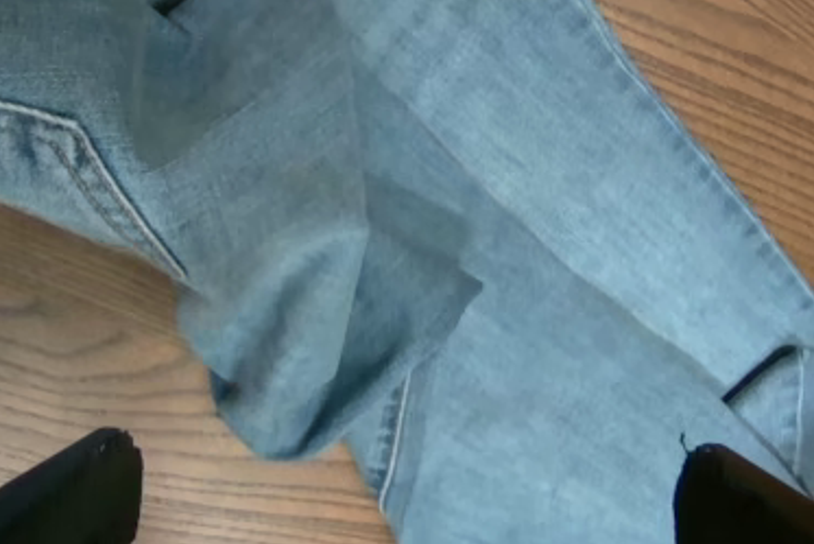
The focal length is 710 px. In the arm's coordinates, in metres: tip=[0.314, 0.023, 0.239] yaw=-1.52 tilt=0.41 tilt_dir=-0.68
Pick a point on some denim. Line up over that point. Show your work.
Denim: at (225, 40)
Going straight down, the gripper lands at: (279, 231)
Offset right in the image: about -0.016 m
Offset up in the image: about 0.074 m
Image right, in the arm's axes = (cos(yaw), sin(yaw)) = (cos(-1.52), sin(-1.52)) = (0.051, -0.999)
Image up, in the arm's axes = (-sin(yaw), cos(yaw)) = (0.999, 0.051)
Move = offset right * image right + offset up * image up = -0.016 * (0.051, -0.999) + 0.074 * (0.999, 0.051) = (0.073, 0.020) m
Target = tip + move = (0.314, 0.023) + (0.073, 0.020) = (0.387, 0.043) m
Length of the move = sqrt(0.073^2 + 0.020^2) = 0.076 m
Lined up already (within 0.02 m)? 0.076 >= 0.02, so no
